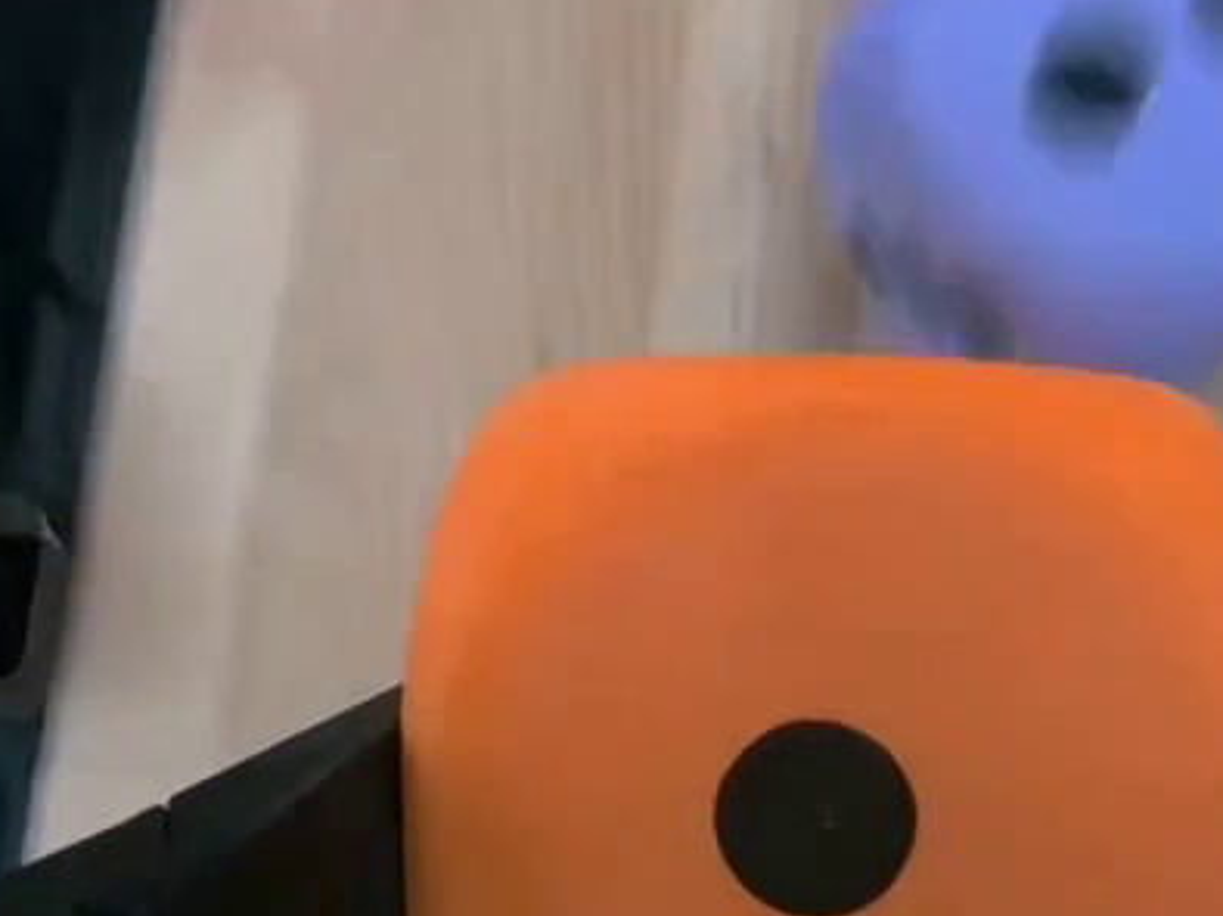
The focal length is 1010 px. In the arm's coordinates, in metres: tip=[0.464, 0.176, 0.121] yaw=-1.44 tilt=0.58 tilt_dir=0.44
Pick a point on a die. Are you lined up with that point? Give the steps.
Die: pixel (852, 721)
Going straight down, the gripper lands at: (819, 719)
Gap right in the image ≈ 0.006 m
Gap up in the image ≈ -0.001 m
Image right, in the arm's axes = (cos(yaw), sin(yaw)) = (cos(-1.44), sin(-1.44)) = (0.130, -0.991)
Image up, in the arm's axes = (-sin(yaw), cos(yaw)) = (0.991, 0.130)
Move = gap right * image right + gap up * image up = 0.006 * (0.130, -0.991) + (-0.001) * (0.991, 0.130) = (0.000, -0.006) m
Goal = tip + move = (0.464, 0.176) + (0.000, -0.006) = (0.464, 0.170) m
Length of the move = sqrt(0.000^2 + (-0.006)^2) = 0.006 m
Lined up (within 0.02 m)? 0.006 < 0.02, so yes
